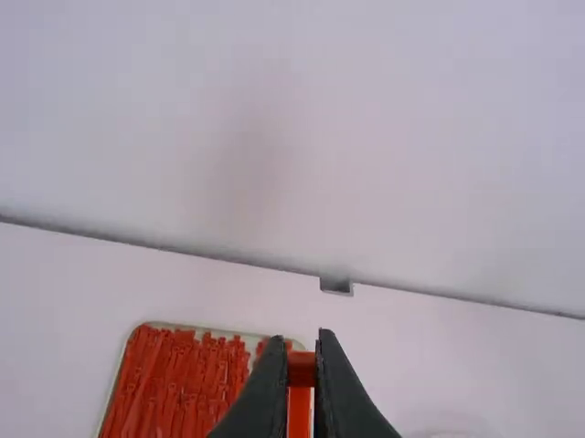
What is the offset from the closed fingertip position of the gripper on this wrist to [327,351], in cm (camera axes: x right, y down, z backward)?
(0.6, -0.6, 1.6)

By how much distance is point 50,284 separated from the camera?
50.7 cm

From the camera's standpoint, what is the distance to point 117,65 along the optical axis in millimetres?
387

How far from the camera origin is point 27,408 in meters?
0.412

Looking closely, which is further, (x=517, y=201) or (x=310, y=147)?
(x=517, y=201)

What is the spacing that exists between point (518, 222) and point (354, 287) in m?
0.301

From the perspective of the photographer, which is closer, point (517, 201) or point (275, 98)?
point (275, 98)

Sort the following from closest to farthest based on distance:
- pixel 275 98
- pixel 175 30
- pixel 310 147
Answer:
pixel 175 30 < pixel 275 98 < pixel 310 147

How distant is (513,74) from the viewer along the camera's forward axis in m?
0.396

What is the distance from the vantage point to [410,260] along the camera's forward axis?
66.2 cm

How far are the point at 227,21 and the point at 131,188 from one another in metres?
0.287

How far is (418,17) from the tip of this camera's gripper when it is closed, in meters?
0.369

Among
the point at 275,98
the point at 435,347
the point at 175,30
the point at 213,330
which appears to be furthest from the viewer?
the point at 435,347

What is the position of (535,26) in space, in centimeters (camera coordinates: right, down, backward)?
(23.8, -19.9, -35.9)

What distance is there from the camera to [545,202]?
1.808ft

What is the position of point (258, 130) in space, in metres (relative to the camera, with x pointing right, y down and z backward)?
(-0.053, -0.117, -0.450)

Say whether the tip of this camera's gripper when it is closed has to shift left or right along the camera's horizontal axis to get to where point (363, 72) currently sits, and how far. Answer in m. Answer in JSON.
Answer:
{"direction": "right", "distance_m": 0.069}

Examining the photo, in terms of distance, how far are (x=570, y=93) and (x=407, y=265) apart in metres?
0.366

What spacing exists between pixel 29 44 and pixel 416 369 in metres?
0.690

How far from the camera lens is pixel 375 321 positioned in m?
0.640

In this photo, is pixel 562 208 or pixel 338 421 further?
pixel 562 208

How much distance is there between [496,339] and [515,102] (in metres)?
0.486

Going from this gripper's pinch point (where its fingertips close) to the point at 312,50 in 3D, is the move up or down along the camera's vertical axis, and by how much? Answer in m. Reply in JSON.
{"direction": "up", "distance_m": 0.217}

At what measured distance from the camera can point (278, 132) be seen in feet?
1.488

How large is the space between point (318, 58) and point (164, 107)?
190mm

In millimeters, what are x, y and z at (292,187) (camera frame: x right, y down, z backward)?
(-12, -51, -523)

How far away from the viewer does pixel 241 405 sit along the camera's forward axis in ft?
0.197
